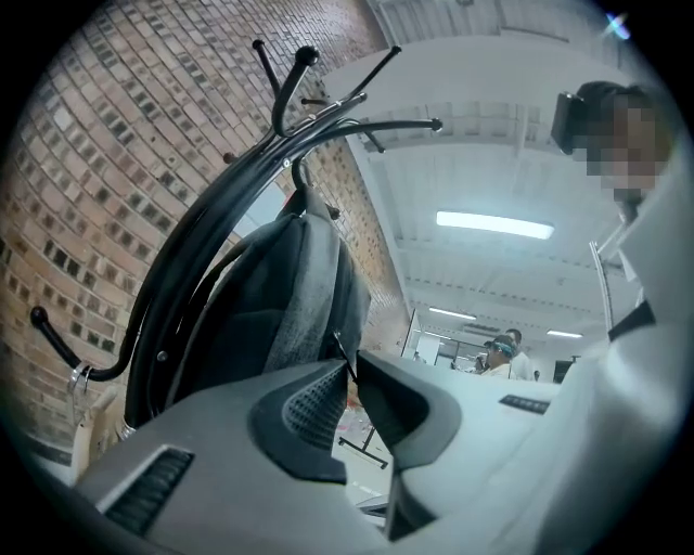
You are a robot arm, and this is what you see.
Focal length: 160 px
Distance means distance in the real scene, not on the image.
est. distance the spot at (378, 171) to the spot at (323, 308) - 2.0m
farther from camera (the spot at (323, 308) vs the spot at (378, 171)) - the spot at (378, 171)
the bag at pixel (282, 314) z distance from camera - 0.1m
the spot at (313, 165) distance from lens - 0.9m
